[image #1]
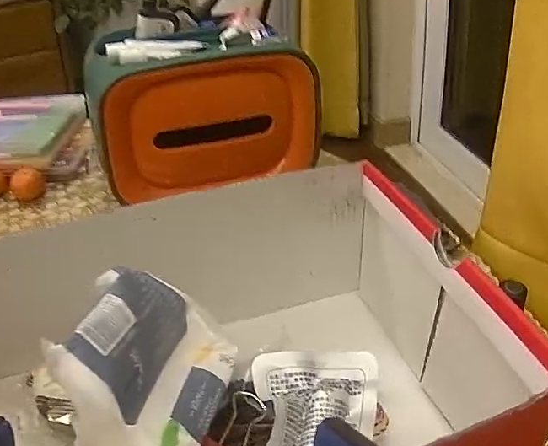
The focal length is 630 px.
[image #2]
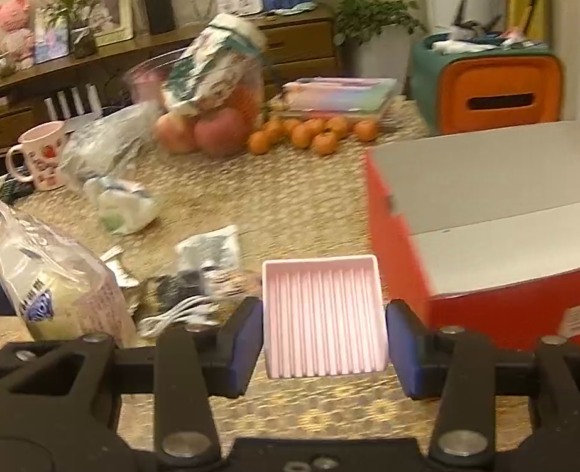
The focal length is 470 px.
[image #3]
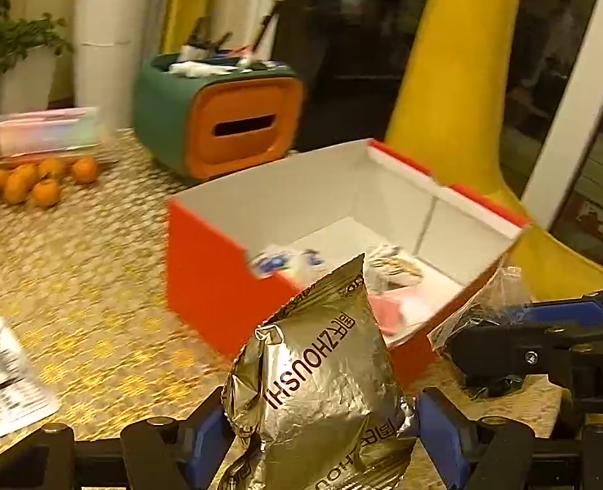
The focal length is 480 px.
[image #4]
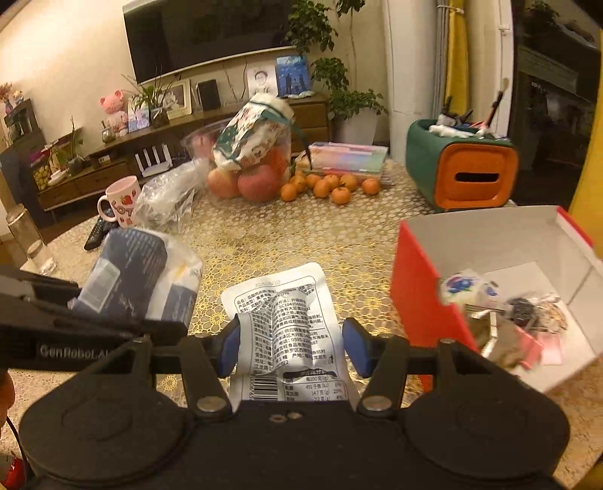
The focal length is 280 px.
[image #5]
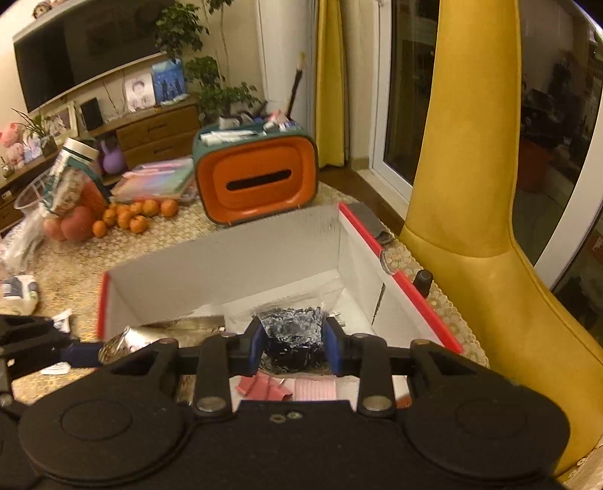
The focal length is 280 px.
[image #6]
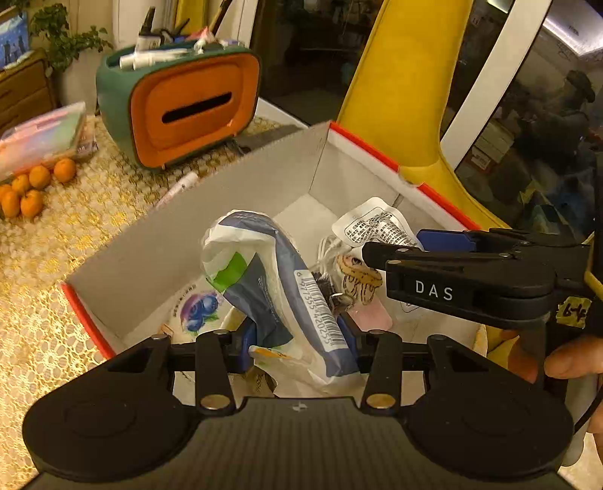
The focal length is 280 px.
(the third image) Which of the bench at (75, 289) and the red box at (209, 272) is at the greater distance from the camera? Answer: The bench.
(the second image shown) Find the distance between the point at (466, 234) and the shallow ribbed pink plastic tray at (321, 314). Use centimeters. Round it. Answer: Roughly 36 centimeters.
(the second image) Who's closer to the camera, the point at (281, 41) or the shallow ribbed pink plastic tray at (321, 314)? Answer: The shallow ribbed pink plastic tray at (321, 314).
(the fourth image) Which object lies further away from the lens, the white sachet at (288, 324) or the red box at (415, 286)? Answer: The red box.
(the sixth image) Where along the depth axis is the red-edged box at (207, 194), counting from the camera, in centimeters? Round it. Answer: Roughly 19 centimeters.
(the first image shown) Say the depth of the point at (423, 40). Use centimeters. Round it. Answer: Roughly 155 centimeters.
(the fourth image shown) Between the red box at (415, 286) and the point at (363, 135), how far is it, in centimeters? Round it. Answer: Roughly 155 centimeters.
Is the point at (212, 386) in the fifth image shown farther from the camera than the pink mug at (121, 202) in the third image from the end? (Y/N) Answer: N.
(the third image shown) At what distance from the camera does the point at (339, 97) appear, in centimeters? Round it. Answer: Roughly 236 centimeters.
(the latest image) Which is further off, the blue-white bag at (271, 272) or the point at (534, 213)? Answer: The point at (534, 213).
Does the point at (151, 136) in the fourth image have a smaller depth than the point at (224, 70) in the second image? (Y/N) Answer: N.
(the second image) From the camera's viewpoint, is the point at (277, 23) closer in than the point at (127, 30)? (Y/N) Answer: Y.
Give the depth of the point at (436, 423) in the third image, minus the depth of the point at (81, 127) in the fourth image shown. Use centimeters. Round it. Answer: -151 centimeters.
